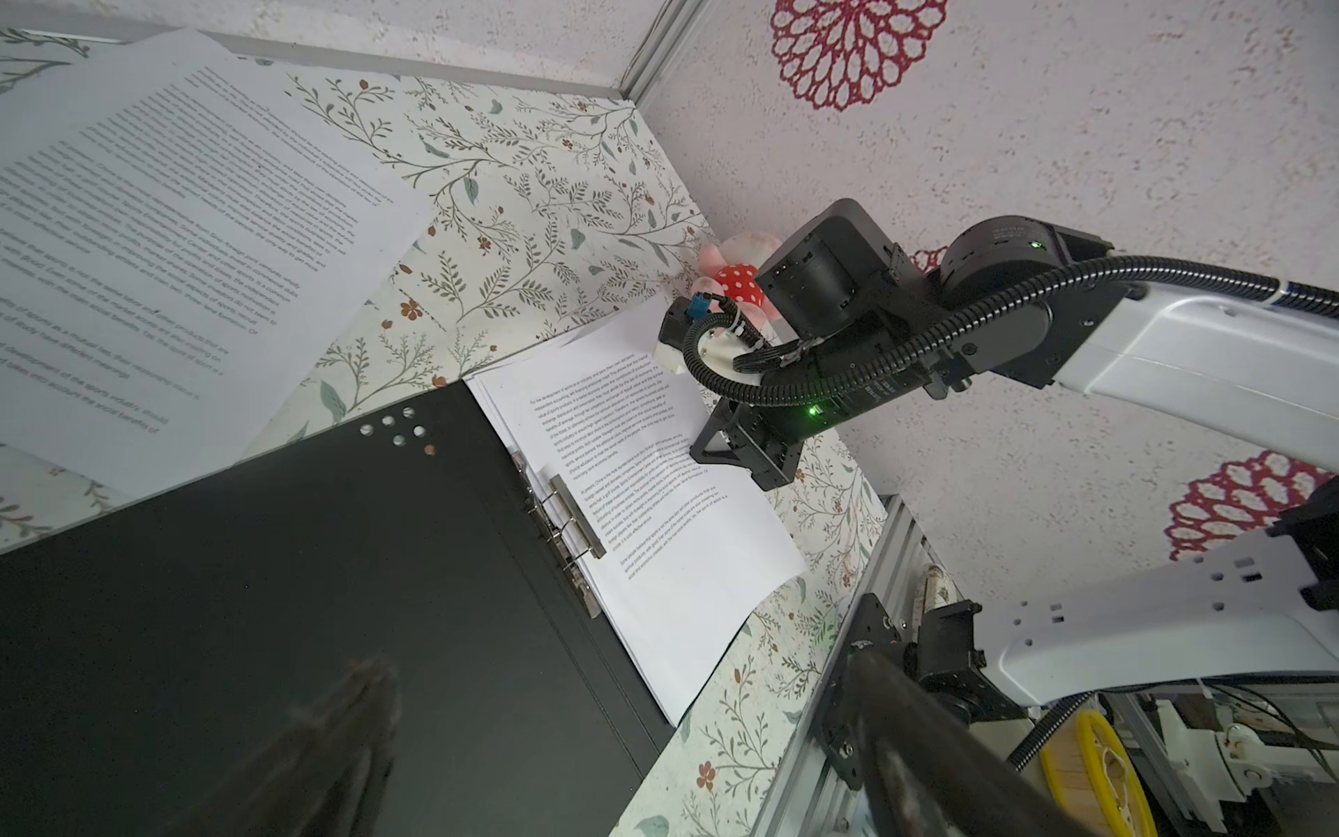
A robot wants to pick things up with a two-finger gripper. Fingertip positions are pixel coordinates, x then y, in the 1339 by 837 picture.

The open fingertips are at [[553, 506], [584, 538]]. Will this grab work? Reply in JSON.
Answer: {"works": false, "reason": "too_narrow"}

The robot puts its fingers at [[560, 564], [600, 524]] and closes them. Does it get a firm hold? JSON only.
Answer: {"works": true}

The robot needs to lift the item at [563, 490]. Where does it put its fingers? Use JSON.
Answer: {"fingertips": [[532, 481], [605, 564]]}

